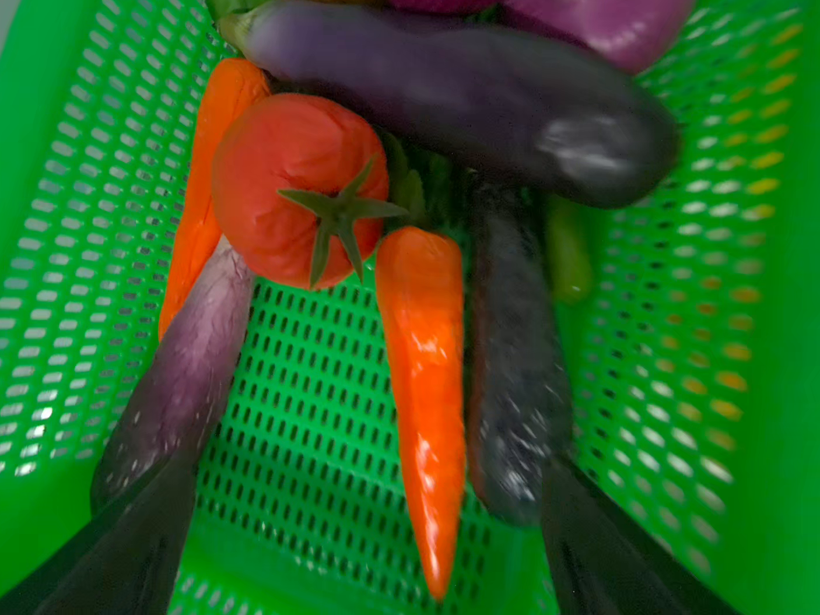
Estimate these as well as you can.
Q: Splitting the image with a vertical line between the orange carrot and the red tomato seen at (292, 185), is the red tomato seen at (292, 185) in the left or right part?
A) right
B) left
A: B
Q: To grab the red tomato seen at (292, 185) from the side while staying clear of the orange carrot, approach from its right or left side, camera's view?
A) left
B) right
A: A
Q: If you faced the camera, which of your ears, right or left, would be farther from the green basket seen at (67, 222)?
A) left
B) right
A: A
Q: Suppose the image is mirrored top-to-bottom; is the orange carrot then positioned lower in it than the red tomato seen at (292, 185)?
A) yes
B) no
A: B
